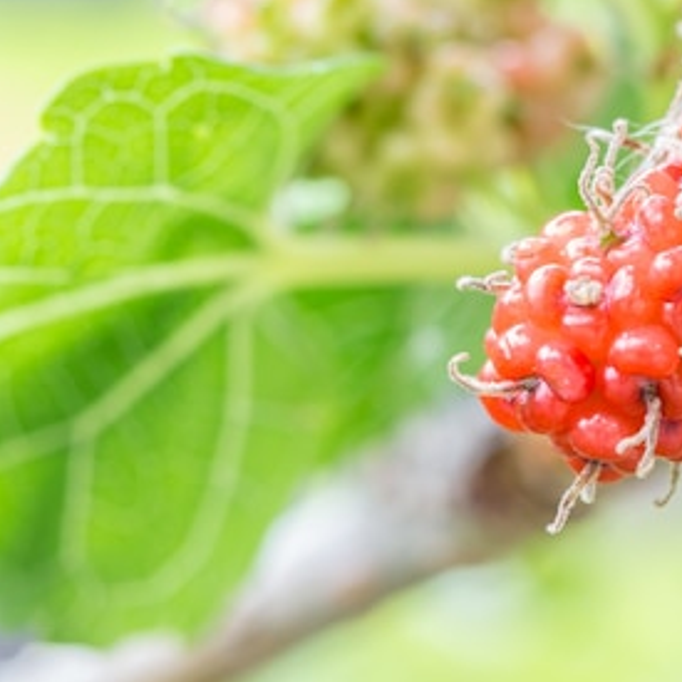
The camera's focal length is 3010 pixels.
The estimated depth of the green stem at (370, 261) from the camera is sixteen centimetres.
